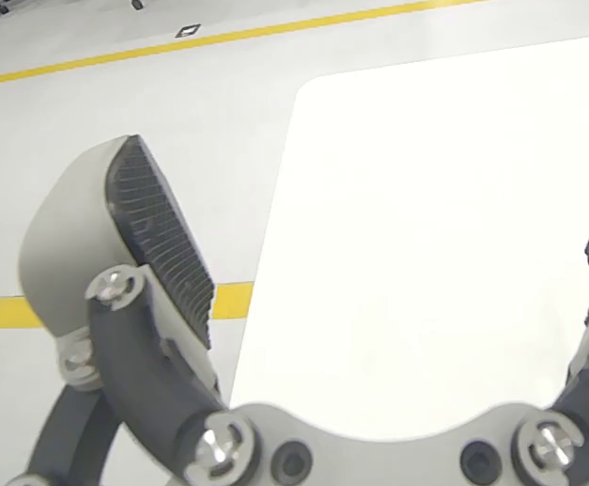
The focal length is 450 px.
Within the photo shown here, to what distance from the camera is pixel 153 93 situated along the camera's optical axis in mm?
2127

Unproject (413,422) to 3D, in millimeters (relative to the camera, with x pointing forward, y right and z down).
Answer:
(273, 69, 104)

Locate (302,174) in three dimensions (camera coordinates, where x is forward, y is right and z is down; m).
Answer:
(0.413, 0.006, -0.061)

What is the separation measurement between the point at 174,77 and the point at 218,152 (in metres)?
0.689

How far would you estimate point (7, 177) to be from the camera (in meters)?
2.056

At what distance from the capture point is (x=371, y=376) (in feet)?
0.971

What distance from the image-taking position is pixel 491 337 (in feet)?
0.915

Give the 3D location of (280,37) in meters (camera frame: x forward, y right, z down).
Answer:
(2.097, -0.087, -0.981)

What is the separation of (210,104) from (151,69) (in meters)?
0.575

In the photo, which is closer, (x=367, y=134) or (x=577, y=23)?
(x=367, y=134)

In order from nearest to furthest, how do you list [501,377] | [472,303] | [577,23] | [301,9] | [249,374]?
1. [501,377]
2. [472,303]
3. [249,374]
4. [577,23]
5. [301,9]

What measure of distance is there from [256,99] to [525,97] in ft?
5.205

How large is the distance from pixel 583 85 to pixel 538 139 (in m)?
0.086

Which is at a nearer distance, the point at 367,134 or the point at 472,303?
the point at 472,303

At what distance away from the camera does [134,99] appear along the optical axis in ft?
7.048

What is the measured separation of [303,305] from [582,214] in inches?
8.41

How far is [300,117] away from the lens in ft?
1.504

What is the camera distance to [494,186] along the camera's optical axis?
1.099 ft

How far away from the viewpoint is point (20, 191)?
1.970m

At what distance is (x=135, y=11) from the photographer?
2855 millimetres

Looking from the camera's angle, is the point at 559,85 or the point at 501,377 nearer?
the point at 501,377

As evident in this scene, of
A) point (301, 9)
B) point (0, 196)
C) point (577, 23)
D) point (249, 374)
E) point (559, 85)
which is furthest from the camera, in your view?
point (301, 9)

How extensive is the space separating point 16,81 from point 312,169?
2.859 m
